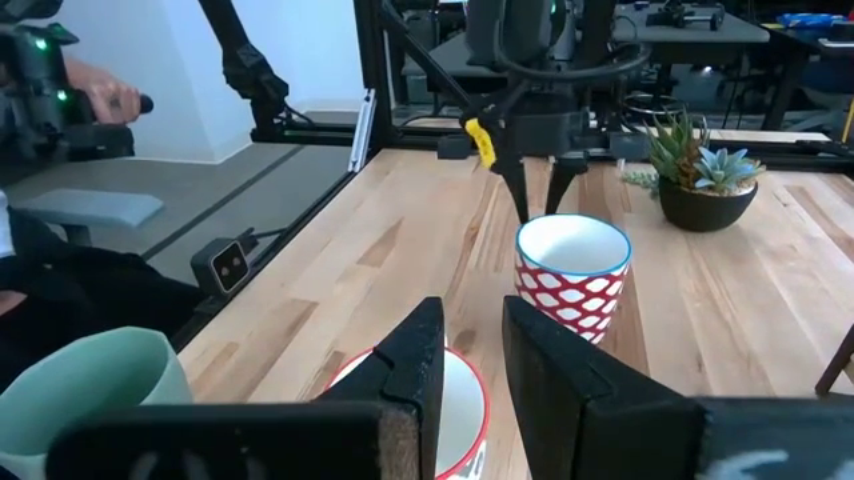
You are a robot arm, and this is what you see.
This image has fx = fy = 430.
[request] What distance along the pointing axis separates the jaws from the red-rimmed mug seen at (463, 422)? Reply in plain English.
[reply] About 66 mm, forward only.
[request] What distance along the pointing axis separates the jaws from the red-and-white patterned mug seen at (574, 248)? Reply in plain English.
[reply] About 231 mm, forward only.
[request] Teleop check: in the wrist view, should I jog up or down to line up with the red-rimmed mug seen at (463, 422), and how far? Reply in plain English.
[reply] It's 96 mm down.
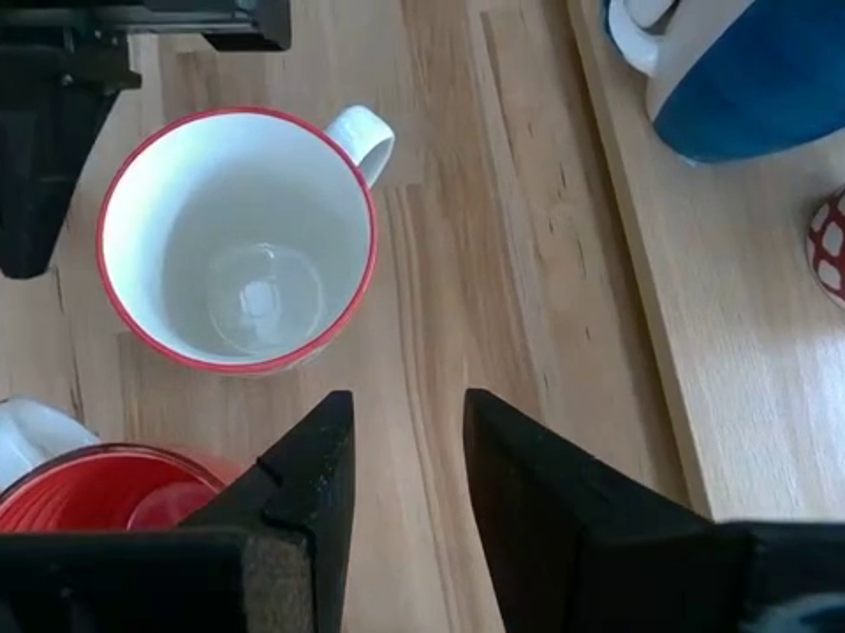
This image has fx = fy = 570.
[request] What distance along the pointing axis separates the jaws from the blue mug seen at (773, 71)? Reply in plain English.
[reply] About 108 mm, forward only.
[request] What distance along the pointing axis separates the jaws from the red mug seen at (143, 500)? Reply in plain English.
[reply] About 106 mm, forward only.
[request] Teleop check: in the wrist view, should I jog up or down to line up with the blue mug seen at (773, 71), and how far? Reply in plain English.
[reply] It's 67 mm up.
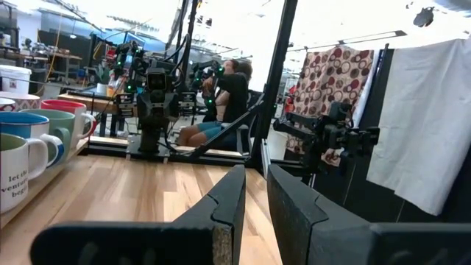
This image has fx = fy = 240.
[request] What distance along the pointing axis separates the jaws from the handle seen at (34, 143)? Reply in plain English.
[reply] About 243 mm, forward only.
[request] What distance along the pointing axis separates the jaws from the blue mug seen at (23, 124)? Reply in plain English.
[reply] About 248 mm, forward only.
